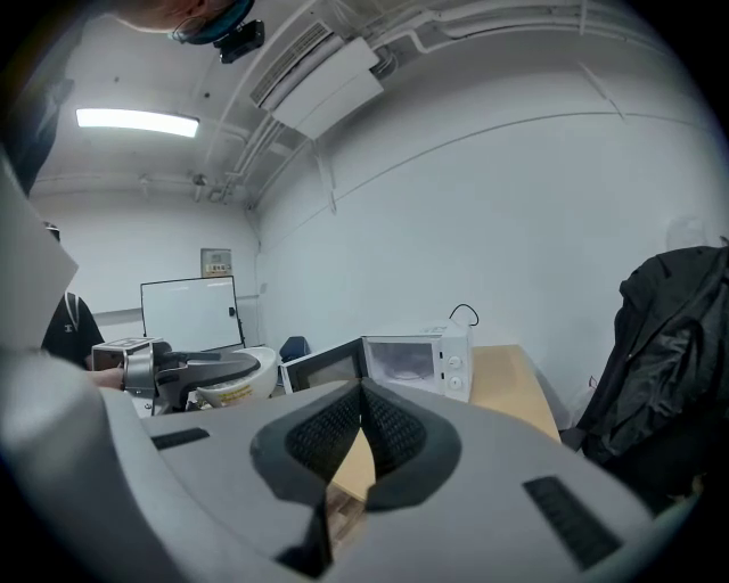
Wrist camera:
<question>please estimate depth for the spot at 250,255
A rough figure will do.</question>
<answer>around 225 cm</answer>
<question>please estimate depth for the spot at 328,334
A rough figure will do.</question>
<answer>around 156 cm</answer>
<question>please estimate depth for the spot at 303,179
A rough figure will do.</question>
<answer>around 167 cm</answer>
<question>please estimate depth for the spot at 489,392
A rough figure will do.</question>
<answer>around 45 cm</answer>
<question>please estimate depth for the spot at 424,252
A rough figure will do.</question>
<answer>around 103 cm</answer>
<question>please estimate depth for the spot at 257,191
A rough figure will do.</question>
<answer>around 209 cm</answer>
